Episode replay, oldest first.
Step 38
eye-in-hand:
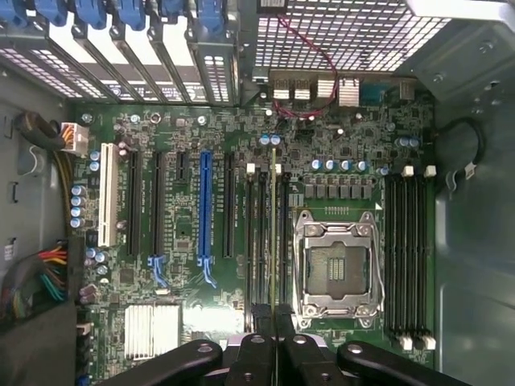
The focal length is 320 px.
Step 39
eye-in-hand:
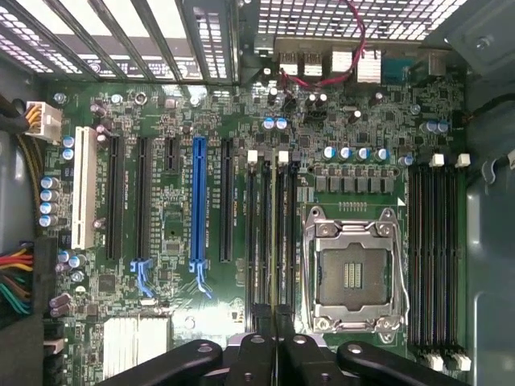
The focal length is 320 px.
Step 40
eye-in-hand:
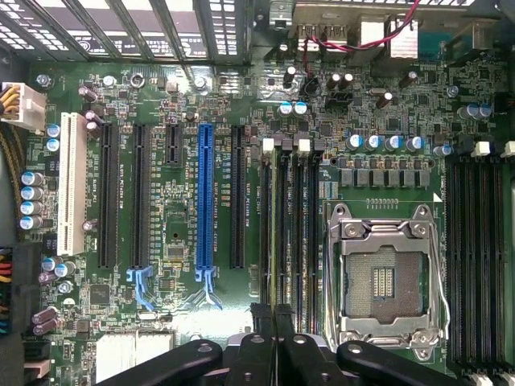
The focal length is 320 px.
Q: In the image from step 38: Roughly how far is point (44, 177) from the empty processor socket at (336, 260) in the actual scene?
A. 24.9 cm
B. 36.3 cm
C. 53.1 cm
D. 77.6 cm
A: A.
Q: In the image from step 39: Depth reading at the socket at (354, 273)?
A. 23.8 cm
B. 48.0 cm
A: A.
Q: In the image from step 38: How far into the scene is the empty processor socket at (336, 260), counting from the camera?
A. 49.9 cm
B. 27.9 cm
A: B.
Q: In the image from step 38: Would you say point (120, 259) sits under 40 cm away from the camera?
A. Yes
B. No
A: A.
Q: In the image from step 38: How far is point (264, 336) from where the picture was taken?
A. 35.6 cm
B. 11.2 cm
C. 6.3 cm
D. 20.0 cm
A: B.
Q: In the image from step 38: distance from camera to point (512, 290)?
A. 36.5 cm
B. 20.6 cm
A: B.
